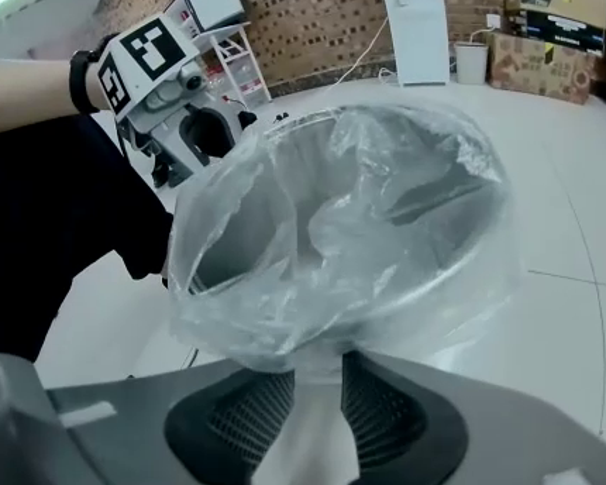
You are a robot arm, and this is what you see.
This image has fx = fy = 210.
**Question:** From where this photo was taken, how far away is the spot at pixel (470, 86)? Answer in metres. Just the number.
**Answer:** 0.82

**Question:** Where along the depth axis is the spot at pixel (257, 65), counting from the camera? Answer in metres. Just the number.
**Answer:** 1.57

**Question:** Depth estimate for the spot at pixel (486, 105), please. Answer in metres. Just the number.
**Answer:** 0.66

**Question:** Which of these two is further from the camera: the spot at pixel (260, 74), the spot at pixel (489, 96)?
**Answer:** spot at pixel (260, 74)

